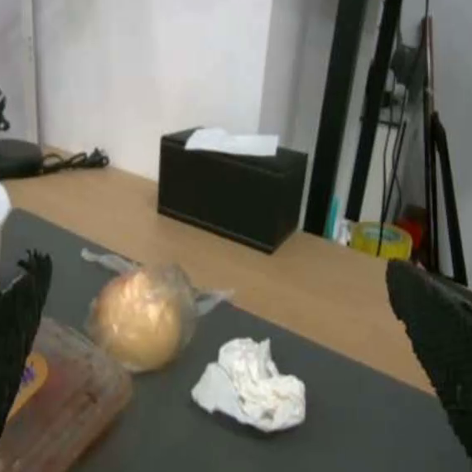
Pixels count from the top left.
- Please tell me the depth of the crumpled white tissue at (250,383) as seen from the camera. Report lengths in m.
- About 0.321 m.
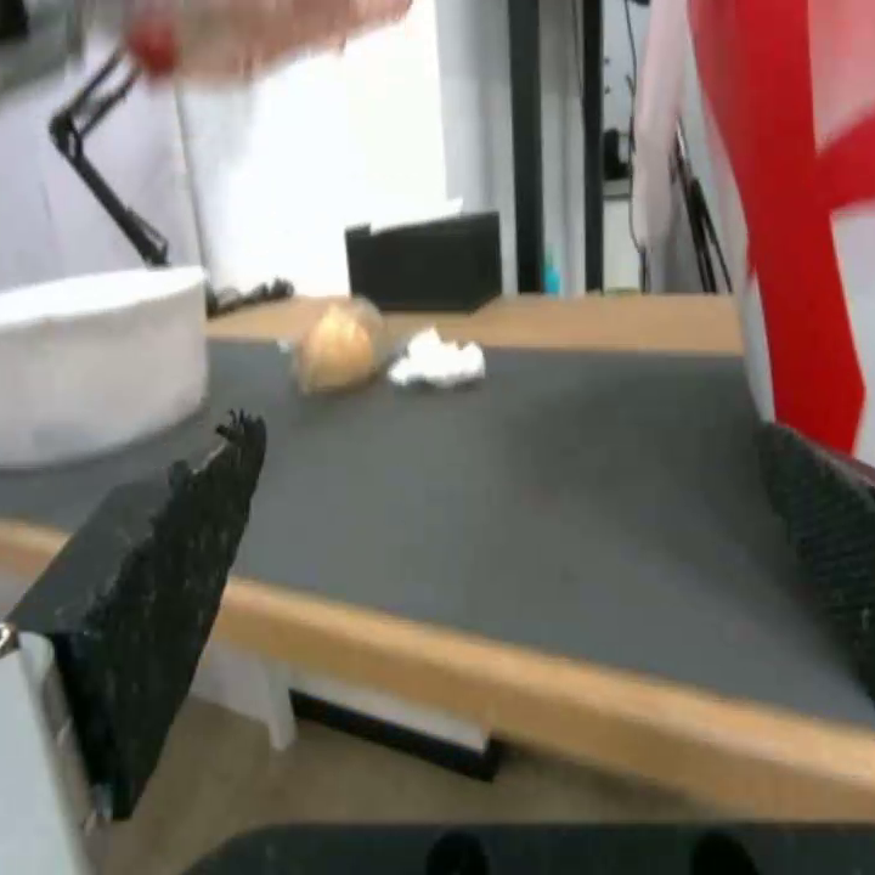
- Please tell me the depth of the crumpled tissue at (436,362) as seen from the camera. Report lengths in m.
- About 0.559 m.
